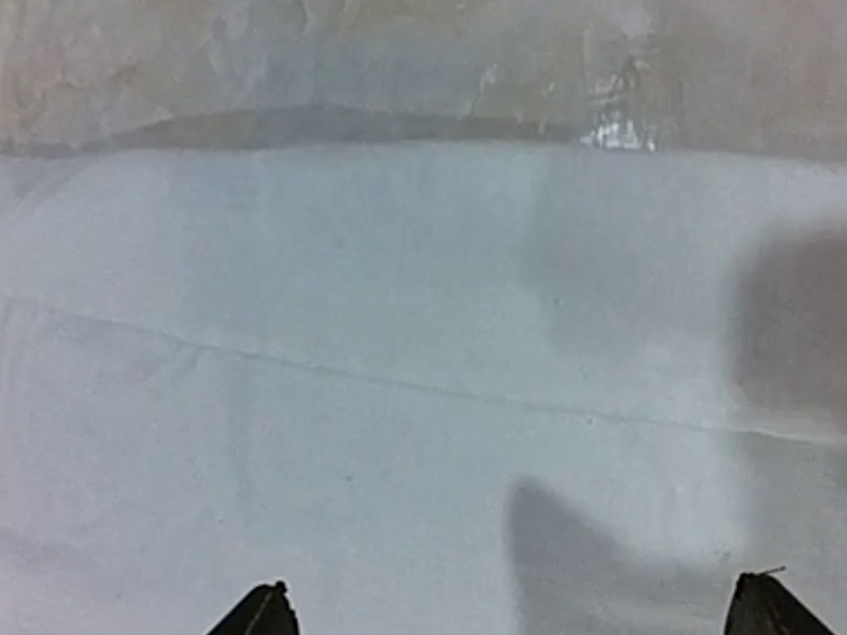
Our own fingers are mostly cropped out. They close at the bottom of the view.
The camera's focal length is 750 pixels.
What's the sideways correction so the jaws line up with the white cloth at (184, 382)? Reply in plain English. The lateral shift required before the jaws line up with the white cloth at (184, 382) is 9.6 cm to the left.
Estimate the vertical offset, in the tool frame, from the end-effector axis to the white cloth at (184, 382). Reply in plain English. The up/down move of the end effector in its own frame that lines it up with the white cloth at (184, 382) is 3.9 cm down.
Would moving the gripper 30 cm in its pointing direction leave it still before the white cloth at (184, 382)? no
